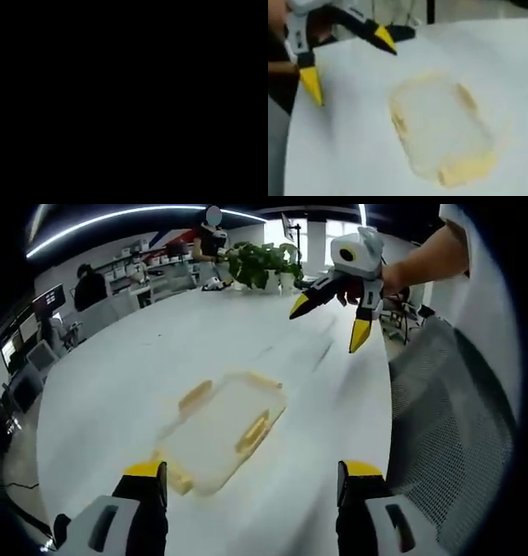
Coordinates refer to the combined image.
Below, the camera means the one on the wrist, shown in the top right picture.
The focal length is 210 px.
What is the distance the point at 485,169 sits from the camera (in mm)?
213

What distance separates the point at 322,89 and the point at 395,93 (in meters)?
0.145

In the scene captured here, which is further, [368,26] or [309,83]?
[368,26]

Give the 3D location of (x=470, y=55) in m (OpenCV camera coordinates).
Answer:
(0.155, -0.095, 0.434)

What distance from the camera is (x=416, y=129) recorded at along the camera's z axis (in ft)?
0.907

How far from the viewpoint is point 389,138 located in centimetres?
27.1

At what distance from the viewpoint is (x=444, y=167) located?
8.65 inches

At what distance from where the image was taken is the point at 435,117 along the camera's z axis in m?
0.289

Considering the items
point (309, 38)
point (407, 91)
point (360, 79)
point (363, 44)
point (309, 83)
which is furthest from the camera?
point (363, 44)

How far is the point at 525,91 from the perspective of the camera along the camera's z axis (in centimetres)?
31.4

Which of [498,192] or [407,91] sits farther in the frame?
[407,91]

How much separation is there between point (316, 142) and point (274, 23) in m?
0.182

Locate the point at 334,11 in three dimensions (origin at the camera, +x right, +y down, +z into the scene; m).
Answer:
(-0.098, -0.126, 0.285)

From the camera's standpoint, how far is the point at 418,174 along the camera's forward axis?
0.222 meters

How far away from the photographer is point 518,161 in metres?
0.212

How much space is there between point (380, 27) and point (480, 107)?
0.630ft

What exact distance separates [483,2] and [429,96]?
4557mm
